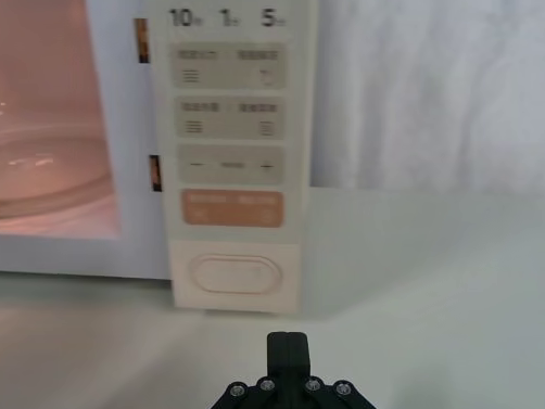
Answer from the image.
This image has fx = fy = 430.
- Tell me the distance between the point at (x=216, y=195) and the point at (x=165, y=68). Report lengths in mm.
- Somewhere around 73 millimetres.
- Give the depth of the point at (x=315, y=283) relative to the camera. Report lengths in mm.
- Its depth is about 328 millimetres.
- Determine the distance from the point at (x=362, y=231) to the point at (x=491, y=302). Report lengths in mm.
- Looks like 124 millimetres.
